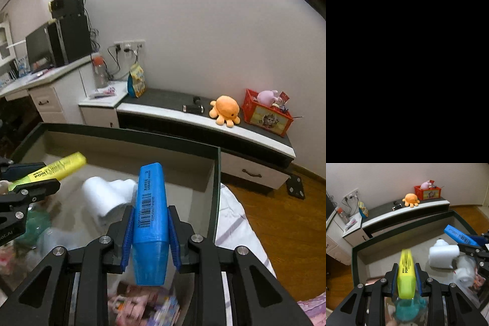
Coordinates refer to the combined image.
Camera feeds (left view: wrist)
The blue highlighter seen at <151, 213> and pixel <79, 229>: which one is nearer to the camera? The blue highlighter seen at <151, 213>
What's the spatial distance between pixel <79, 229> and the blue highlighter seen at <151, 213>? 4.2 in
Is it pixel <119, 232> or pixel <217, 140> that's farther from the camera? Pixel <217, 140>
What depth does the camera see pixel <124, 243> at? 2.9 in
Where along the depth axis is pixel <27, 250>, counting from the camera? 4.1 in
Is it the case that pixel <265, 161> is closer to the camera than pixel <158, 80>? Return a boolean. True
Quick check: how far is pixel <158, 80> from pixel <119, 232>? 45.4 in
